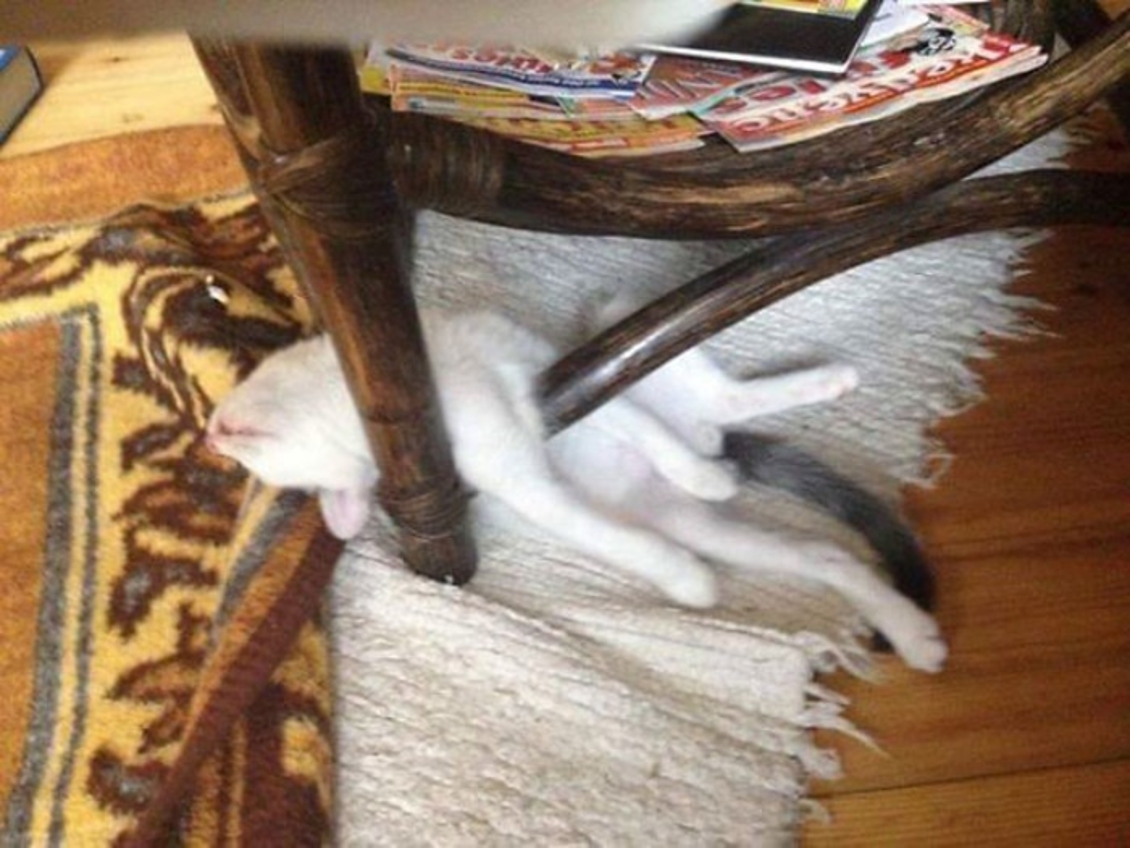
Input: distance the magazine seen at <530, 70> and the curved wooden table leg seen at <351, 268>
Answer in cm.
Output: Approx. 30.9 cm.
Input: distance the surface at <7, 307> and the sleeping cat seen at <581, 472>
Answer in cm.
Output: Approx. 50.9 cm.
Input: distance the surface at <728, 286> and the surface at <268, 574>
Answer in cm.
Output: Approx. 35.7 cm.
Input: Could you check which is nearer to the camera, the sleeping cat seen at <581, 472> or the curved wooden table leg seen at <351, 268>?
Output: The curved wooden table leg.
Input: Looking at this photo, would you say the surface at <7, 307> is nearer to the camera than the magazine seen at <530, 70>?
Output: No.
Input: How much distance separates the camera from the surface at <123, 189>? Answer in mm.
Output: Approx. 1699 mm.
